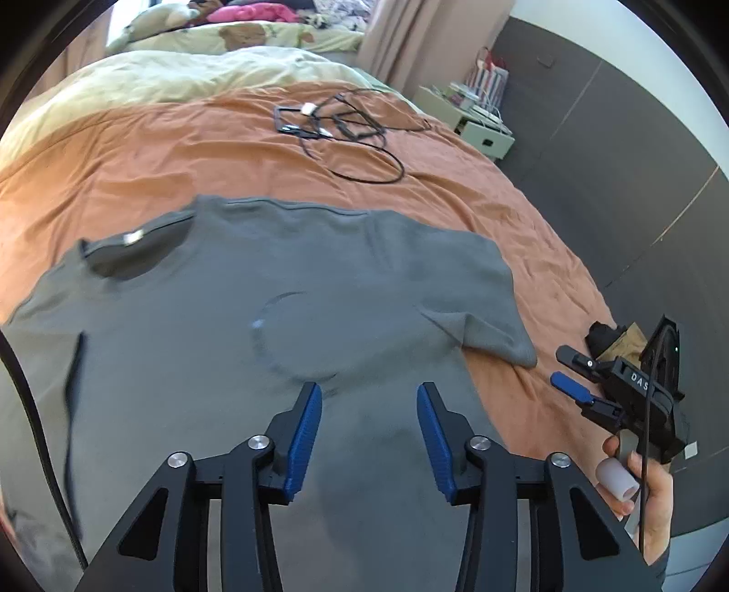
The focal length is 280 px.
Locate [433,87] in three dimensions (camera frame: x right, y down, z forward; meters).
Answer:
(0.348, -1.179, 1.072)

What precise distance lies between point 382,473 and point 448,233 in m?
0.312

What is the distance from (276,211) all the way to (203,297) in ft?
0.449

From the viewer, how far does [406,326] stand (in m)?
0.255

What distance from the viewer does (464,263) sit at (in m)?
0.331

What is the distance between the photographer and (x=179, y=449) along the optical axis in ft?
0.502

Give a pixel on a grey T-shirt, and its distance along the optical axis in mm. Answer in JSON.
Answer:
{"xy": [255, 318], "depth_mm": 233}

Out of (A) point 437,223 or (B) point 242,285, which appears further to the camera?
(A) point 437,223

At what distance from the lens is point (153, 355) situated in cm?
18.6

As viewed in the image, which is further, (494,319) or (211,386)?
(494,319)

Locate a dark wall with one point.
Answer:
(614, 181)

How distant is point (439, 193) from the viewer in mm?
424

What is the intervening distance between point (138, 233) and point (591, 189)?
153.0 cm

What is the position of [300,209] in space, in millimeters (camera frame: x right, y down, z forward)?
(-81, -129, 322)

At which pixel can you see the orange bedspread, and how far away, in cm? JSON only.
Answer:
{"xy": [159, 150], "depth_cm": 31.1}

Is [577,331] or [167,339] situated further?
[577,331]

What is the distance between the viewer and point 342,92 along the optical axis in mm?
500

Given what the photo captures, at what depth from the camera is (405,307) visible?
270 millimetres

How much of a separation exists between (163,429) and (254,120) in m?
0.504

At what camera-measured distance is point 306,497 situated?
0.163m
